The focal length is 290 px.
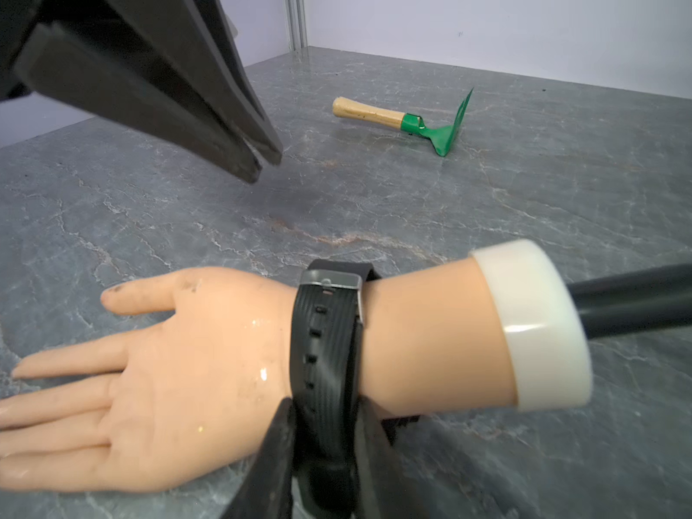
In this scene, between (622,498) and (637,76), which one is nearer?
(622,498)

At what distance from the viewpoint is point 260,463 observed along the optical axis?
0.067 metres

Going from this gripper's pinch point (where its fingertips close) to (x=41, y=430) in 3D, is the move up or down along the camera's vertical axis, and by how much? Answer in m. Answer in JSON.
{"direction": "down", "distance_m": 0.023}

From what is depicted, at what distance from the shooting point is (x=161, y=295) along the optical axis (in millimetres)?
130

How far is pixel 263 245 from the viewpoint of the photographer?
8.79 inches

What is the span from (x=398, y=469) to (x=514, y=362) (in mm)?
42

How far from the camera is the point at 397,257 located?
0.694 feet

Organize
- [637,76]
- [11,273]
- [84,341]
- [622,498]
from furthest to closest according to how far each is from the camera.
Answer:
[637,76]
[11,273]
[84,341]
[622,498]

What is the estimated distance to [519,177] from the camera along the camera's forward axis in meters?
0.274

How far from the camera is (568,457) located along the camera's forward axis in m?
0.133

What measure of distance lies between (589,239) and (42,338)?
0.373m

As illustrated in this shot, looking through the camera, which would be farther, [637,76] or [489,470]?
[637,76]

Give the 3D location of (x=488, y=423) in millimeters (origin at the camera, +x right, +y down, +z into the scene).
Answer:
(64, 70, 141)

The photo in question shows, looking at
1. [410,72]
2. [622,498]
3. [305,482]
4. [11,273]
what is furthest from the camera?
[410,72]

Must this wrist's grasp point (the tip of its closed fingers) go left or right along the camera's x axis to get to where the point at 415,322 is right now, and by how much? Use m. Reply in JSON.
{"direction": "right", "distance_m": 0.029}

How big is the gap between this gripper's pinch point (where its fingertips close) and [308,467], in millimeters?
14

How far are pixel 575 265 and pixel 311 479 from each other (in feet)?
0.674

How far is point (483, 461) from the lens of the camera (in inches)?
5.16

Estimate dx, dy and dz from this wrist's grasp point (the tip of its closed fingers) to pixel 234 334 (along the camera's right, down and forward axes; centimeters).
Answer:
(-3.6, -2.2, 1.4)

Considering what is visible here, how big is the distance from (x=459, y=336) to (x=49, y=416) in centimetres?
17.8

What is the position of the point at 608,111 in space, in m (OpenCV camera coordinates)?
(0.301, -0.160, 0.359)

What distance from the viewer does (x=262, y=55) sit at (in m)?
0.647

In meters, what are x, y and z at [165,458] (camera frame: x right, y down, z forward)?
(-0.067, 0.068, 0.103)

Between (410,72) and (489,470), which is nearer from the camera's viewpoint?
(489,470)

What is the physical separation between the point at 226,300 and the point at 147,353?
43 millimetres

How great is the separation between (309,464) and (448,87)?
0.486 metres

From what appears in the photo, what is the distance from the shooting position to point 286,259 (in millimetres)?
212
